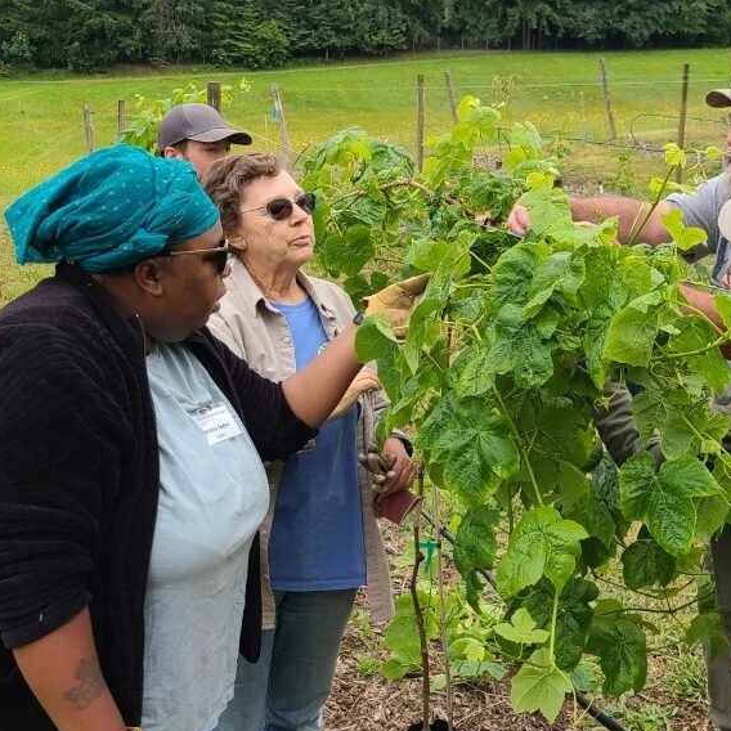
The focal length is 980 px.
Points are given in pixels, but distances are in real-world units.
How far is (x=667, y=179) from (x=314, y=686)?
1.55 metres

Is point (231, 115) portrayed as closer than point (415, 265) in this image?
No

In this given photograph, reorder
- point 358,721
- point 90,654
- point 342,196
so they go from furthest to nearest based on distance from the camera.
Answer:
point 358,721 → point 342,196 → point 90,654

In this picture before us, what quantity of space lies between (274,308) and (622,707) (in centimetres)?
209

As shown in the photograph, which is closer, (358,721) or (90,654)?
(90,654)

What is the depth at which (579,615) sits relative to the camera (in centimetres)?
204

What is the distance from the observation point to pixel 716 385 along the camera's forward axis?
1.60 m

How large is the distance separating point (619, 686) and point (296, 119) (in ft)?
89.8

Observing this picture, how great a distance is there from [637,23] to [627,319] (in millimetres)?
49984

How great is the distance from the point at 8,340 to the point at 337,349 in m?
0.88

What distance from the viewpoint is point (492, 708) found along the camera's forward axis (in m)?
3.49

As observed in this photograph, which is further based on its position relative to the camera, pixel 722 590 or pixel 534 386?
pixel 722 590

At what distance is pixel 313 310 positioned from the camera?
8.39 feet

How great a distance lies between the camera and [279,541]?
2.43 m

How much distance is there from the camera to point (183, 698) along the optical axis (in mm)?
1790

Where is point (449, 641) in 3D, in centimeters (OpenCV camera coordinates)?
(26, 85, 304)

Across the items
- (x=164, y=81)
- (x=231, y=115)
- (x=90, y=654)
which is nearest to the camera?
(x=90, y=654)

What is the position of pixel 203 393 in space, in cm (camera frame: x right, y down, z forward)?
(-31, 5, 185)

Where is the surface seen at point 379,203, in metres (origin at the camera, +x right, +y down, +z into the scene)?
(0.04, -0.43, 2.61)

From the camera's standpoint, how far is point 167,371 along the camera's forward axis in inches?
70.4

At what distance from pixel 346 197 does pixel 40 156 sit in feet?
67.7

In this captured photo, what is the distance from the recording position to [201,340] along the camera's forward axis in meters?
1.96

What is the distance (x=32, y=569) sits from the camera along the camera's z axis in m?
1.42
